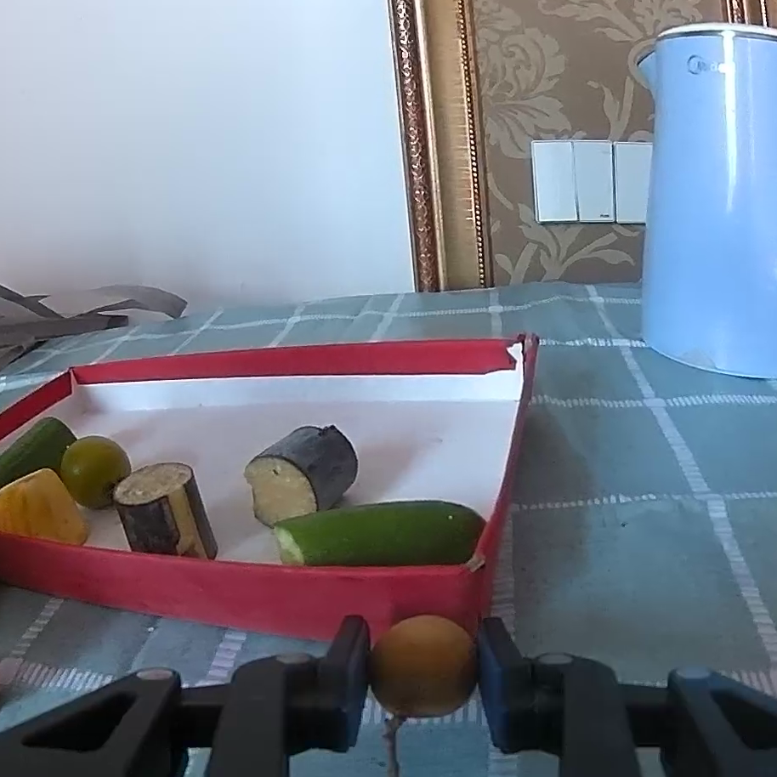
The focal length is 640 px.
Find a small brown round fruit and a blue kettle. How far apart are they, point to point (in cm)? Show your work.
Small brown round fruit: at (424, 672), depth ≈ 12.1 cm
Blue kettle: at (755, 273), depth ≈ 34.4 cm
Gap across the image ≈ 26.6 cm
Depth gap = 34.4 − 12.1 = 22.3 cm
Distance = √(gap across the image² + depth gap²) = √(26.6² + 22.3²) = 34.7 cm
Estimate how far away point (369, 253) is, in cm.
74.1
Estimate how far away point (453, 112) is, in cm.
57.3
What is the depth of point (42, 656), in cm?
19.9
